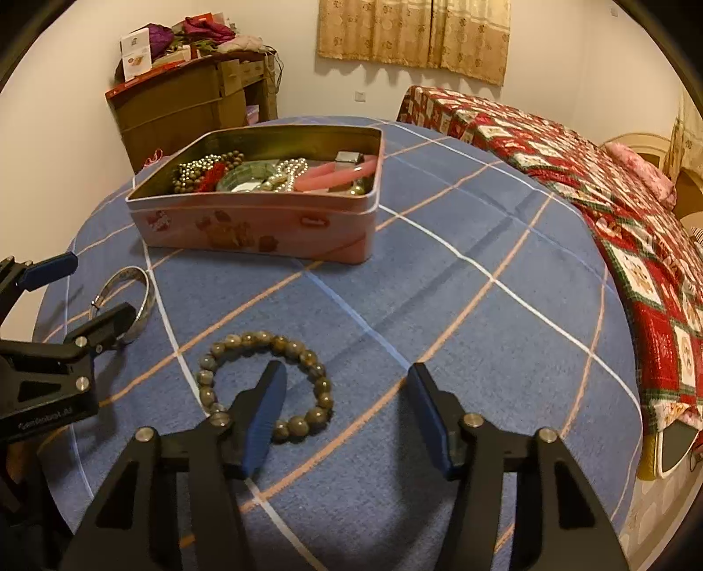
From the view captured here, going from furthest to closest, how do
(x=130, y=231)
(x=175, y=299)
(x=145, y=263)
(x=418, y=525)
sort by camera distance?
(x=130, y=231) → (x=145, y=263) → (x=175, y=299) → (x=418, y=525)

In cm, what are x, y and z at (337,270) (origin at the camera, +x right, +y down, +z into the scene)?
(-0.3, -1.8, 17.0)

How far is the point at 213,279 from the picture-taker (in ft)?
0.539

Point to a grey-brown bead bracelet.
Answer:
(317, 418)

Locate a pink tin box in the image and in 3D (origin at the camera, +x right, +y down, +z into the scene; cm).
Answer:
[255, 228], at (-5.6, -4.5, 16.2)

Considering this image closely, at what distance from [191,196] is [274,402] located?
0.452 ft

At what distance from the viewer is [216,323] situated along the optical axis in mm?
143

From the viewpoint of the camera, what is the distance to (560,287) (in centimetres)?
15.7

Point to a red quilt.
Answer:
(615, 197)

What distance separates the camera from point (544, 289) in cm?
15.7

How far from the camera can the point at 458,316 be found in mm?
147

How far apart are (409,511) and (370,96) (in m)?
2.425

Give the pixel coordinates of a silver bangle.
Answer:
[140,303]

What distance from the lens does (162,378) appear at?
0.391 ft

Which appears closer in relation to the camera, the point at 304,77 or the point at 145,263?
the point at 145,263

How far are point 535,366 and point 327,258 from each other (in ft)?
0.478

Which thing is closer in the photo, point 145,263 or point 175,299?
point 175,299

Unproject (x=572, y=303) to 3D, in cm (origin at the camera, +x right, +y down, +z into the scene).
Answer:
(17.1, 0.3, 14.6)

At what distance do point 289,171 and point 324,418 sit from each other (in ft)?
0.699

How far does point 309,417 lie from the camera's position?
107mm

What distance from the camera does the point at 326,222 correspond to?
0.495 feet
